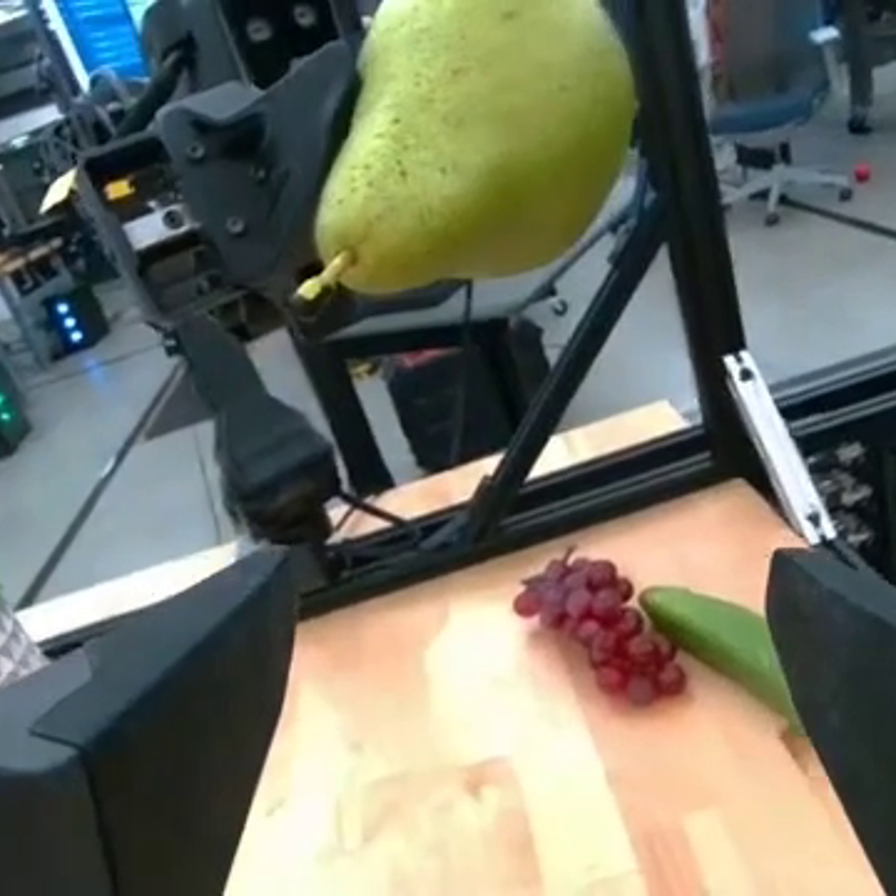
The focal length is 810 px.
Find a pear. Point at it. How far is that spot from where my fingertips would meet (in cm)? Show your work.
Where the fingertips would meet: at (531, 596), depth ~ 11.0 cm
Pear: at (481, 158), depth ~ 18.1 cm
Ahead = object depth - fingertip depth = 18.1 - 11.0 = 7.1 cm
Right of the fingertips ~ -0.4 cm
Down from the fingertips ~ -8.6 cm
Distance = sqrt(ahead**2 + right**2 + down**2) = sqrt(7.1**2 + (-0.4)**2 + (-8.6)**2) = 11.2 cm
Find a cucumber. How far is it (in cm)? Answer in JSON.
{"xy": [718, 630], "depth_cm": 47.0}
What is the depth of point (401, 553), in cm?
67.5
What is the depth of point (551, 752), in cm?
46.9
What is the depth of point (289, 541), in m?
0.659
